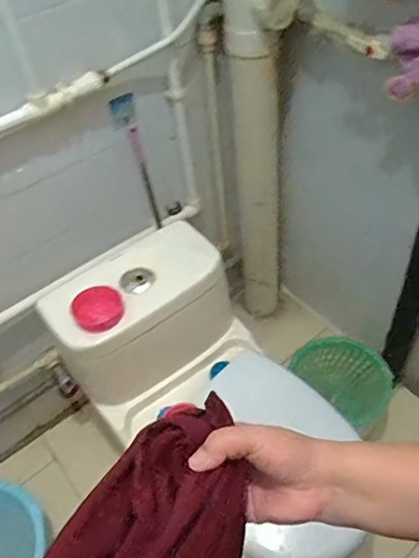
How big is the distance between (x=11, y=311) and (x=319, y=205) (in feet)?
2.964

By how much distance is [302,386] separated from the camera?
1036 mm

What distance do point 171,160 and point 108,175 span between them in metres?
0.159

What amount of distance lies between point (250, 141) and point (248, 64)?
0.744 feet

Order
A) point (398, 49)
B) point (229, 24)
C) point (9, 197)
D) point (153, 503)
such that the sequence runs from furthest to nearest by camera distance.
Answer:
1. point (9, 197)
2. point (229, 24)
3. point (398, 49)
4. point (153, 503)

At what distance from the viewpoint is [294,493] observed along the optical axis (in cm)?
37.2

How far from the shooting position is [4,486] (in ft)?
4.138

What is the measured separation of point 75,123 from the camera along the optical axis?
45.73 inches

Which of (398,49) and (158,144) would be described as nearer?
(398,49)

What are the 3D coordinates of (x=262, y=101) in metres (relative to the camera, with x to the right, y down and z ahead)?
(0.124, -0.413, 1.202)

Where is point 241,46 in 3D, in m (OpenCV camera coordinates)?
(0.068, -0.491, 1.100)

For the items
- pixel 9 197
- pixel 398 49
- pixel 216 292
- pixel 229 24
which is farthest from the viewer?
pixel 9 197

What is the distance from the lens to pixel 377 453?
37.5cm

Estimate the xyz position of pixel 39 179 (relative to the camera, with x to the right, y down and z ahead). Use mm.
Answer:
(-414, -244, 1295)

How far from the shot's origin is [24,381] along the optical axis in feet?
4.529

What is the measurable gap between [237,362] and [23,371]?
2.102 feet

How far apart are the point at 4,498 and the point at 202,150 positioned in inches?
38.18

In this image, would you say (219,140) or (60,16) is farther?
(219,140)

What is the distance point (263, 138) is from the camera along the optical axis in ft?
4.277

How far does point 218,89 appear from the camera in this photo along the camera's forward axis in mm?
1184

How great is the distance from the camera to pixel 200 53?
1.140 m

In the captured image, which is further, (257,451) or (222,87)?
(222,87)

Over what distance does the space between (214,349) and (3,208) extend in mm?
676
